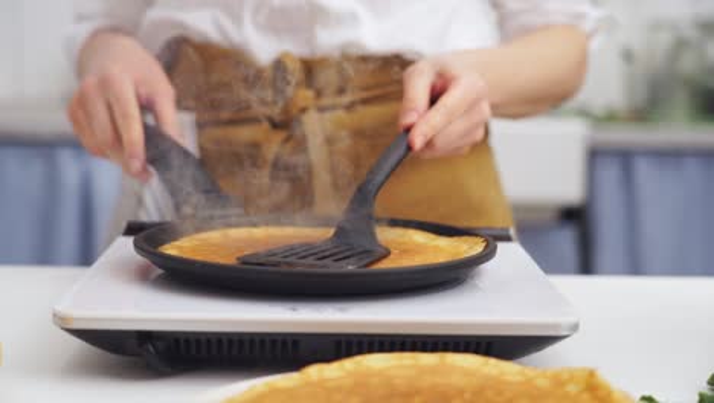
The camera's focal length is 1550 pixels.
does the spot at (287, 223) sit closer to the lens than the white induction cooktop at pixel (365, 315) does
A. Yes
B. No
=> B. No
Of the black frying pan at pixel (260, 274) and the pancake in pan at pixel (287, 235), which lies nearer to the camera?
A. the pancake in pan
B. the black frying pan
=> B. the black frying pan
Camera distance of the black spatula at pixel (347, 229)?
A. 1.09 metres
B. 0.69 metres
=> A. 1.09 metres
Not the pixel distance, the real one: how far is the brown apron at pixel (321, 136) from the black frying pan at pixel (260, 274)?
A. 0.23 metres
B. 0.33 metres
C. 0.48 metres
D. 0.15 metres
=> C. 0.48 metres
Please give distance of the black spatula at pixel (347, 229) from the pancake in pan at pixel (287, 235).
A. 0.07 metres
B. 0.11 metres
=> A. 0.07 metres
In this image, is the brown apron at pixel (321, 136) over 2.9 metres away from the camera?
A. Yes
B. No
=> B. No
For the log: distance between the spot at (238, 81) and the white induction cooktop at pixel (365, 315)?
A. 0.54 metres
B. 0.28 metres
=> A. 0.54 metres
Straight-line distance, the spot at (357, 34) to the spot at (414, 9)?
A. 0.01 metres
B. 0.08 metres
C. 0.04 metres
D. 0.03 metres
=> B. 0.08 metres
